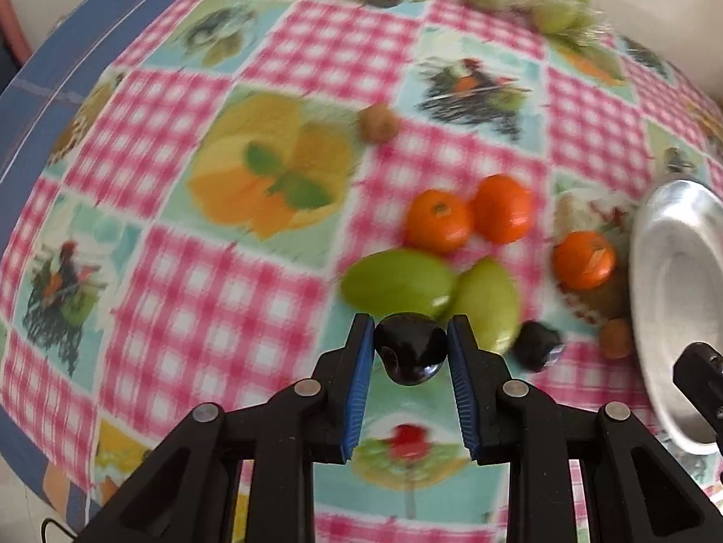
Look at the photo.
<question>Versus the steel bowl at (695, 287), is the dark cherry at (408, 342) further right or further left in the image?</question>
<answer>left</answer>
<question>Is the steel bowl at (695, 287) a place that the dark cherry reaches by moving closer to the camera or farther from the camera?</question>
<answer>farther</answer>
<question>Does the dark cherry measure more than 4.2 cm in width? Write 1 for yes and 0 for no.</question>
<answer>0</answer>
